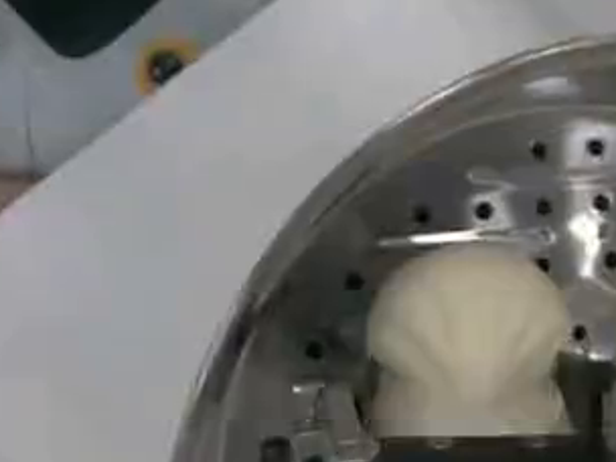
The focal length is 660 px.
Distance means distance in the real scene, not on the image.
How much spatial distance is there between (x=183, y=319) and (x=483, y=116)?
22.4cm

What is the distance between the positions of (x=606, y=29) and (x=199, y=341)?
32.0 centimetres

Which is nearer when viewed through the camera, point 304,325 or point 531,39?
point 304,325

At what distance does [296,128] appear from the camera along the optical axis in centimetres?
40.2

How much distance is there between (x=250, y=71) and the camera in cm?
40.4

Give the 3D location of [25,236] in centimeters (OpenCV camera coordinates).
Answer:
(-15.2, 0.3, 40.0)

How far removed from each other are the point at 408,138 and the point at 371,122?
8.78 inches

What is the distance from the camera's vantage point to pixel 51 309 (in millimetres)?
397

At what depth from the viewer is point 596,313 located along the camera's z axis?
0.804 ft

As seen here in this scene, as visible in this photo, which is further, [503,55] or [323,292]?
[503,55]

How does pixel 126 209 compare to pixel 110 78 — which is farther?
pixel 110 78

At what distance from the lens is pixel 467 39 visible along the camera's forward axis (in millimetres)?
404

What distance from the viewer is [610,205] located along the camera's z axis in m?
0.248

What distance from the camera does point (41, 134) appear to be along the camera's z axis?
92.2 cm

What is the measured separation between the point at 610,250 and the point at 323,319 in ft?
0.382

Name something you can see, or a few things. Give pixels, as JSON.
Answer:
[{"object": "steamer", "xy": [254, 363]}]

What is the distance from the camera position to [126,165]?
0.402 meters

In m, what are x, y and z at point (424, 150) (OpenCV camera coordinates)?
(0.044, -0.030, 0.246)
